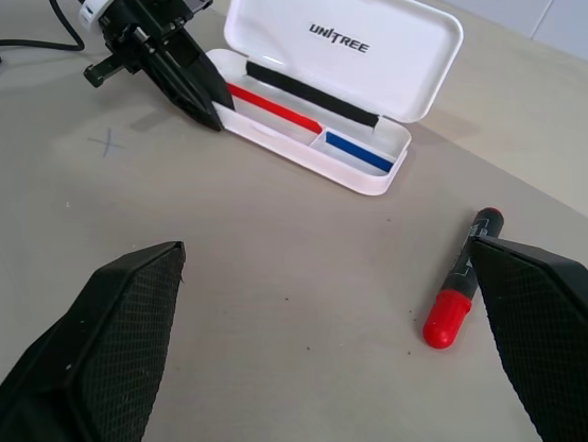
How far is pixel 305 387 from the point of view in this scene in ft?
0.640

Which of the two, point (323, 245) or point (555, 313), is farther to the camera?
point (323, 245)

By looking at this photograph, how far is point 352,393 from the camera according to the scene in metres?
0.197

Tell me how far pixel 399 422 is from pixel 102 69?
286 mm

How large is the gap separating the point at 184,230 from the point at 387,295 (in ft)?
0.411

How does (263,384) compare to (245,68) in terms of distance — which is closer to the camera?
(263,384)

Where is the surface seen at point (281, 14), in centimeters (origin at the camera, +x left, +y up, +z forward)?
(1.0, 16.5, 33.1)

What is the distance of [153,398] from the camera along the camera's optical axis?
0.270ft

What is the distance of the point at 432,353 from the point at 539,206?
17.5cm

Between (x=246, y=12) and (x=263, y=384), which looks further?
(x=246, y=12)

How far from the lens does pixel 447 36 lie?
304 mm

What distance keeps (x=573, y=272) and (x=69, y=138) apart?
29.9 cm

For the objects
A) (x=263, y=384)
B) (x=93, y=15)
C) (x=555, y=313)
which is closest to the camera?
(x=555, y=313)

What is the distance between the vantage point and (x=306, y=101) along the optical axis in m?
0.348

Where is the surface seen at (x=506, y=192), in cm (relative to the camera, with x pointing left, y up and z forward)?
(-16.7, 2.2, 32.7)

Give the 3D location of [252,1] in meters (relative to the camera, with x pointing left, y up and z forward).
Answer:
(0.034, 0.177, 0.334)

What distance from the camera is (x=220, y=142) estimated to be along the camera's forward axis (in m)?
0.308

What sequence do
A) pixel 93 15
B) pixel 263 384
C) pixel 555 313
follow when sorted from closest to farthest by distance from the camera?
pixel 555 313, pixel 263 384, pixel 93 15

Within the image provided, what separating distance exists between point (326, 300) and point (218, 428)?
86 mm

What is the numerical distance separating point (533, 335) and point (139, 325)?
0.071 metres

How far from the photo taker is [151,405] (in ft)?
0.264

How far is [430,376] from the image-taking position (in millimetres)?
211

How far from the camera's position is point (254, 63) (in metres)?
0.349
